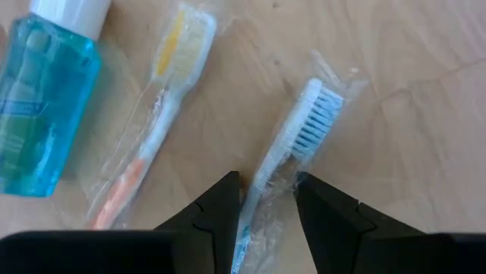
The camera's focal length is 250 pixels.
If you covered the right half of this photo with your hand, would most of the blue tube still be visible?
yes
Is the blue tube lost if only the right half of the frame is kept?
yes
